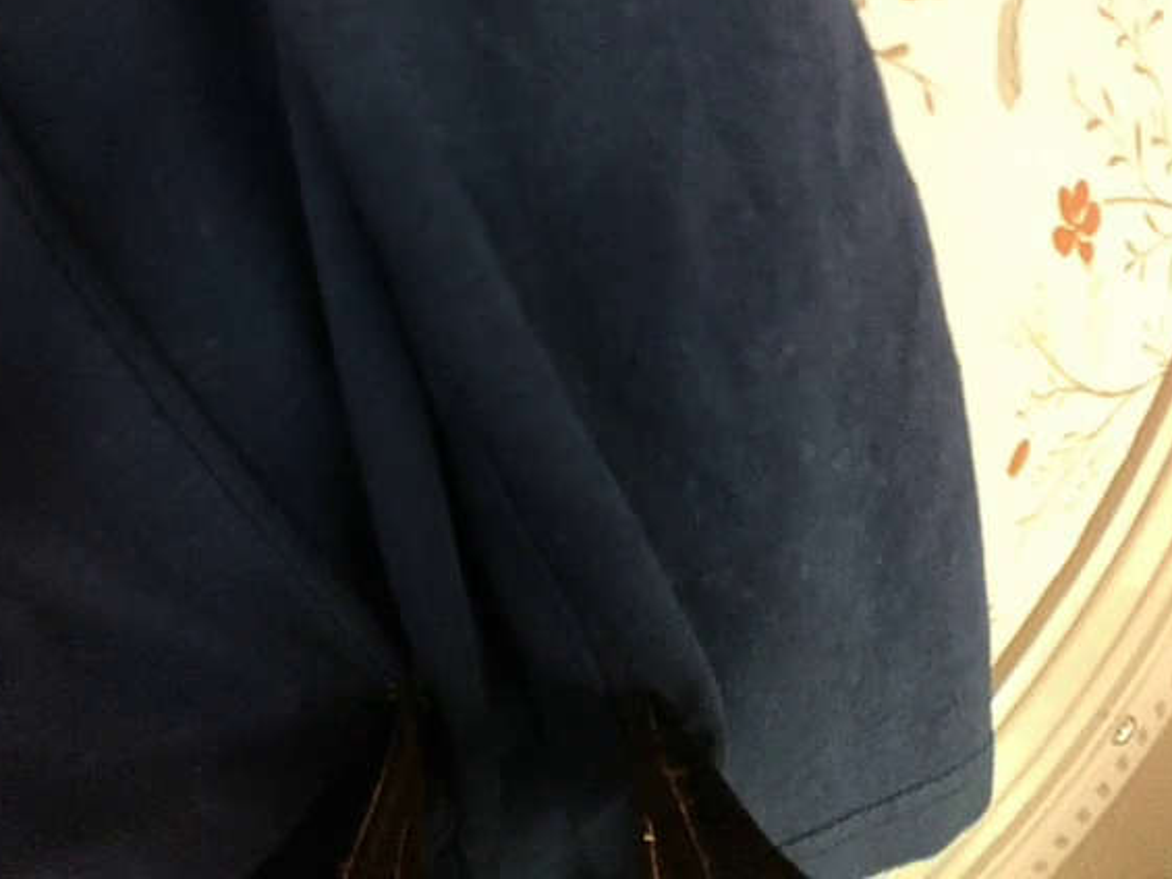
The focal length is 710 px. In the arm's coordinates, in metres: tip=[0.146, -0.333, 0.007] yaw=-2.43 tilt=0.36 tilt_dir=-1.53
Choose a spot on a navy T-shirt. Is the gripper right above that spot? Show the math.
Navy T-shirt: at (397, 278)
Going straight down, the gripper lands at: (529, 729)
Gap right in the image ≈ -0.015 m
Gap up in the image ≈ 0.064 m
Image right, in the arm's axes = (cos(yaw), sin(yaw)) = (cos(-2.43), sin(-2.43)) = (-0.757, -0.653)
Image up, in the arm's axes = (-sin(yaw), cos(yaw)) = (0.653, -0.757)
Move = gap right × image right + gap up × image up = -0.015 × (-0.757, -0.653) + 0.064 × (0.653, -0.757) = (0.053, -0.039) m
Target = tip + move = (0.146, -0.333) + (0.053, -0.039) = (0.199, -0.372) m
Length of the move = √(0.053² + (-0.039)²) = 0.066 m
Lined up (within 0.02 m)? 0.066 ≥ 0.02, so no
